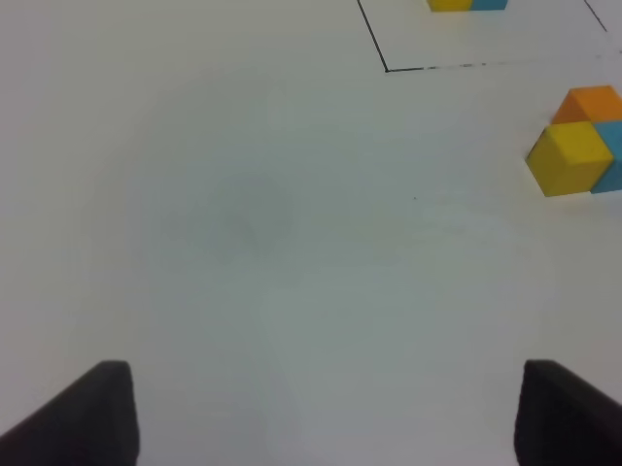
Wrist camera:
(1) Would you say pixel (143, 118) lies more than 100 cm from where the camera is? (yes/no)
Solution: no
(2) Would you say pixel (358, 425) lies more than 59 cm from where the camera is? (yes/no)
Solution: no
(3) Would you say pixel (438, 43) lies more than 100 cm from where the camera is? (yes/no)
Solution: no
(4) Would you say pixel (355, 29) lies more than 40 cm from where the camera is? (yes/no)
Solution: yes
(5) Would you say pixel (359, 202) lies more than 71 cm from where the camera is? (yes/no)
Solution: no
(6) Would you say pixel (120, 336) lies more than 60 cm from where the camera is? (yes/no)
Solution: no
